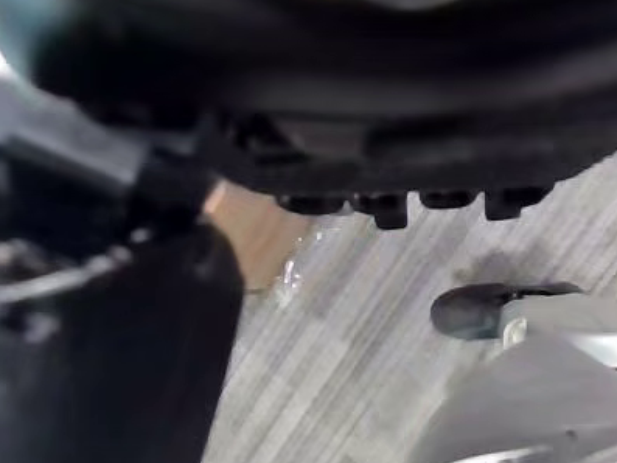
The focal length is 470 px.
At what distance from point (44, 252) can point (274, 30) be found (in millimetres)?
28

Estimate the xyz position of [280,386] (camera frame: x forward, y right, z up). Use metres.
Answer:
(0.710, -0.043, -0.239)

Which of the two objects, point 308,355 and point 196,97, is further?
point 308,355

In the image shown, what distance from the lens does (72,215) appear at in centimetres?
4.7

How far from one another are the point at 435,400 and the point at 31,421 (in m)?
0.64

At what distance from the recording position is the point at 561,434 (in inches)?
4.36

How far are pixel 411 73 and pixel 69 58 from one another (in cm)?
3.2

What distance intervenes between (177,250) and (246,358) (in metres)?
0.72

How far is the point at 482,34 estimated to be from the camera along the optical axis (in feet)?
0.15

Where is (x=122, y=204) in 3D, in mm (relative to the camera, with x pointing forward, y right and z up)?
(50, -18, 2)

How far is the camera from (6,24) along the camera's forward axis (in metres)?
0.05

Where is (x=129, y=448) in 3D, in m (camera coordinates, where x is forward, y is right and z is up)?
(0.049, -0.018, -0.022)

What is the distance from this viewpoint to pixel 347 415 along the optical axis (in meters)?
0.66

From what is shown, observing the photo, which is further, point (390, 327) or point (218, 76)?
point (390, 327)

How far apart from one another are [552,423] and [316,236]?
0.60 meters

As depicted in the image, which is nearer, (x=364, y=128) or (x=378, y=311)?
(x=364, y=128)

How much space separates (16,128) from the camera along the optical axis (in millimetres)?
52

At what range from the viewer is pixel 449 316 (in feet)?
1.91

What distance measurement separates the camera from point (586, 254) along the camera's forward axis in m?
0.56

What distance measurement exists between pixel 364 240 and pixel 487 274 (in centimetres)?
17.9

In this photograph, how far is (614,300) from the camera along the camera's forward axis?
0.54m
